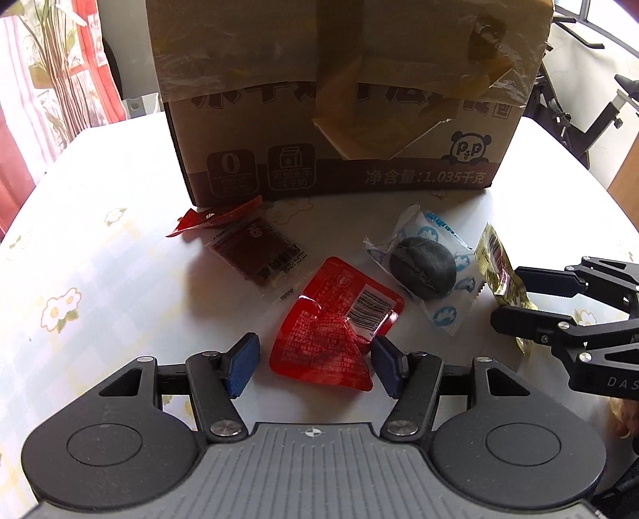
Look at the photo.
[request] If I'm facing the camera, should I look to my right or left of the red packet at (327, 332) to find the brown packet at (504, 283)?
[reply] left
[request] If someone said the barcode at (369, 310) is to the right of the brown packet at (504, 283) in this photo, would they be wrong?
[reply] yes
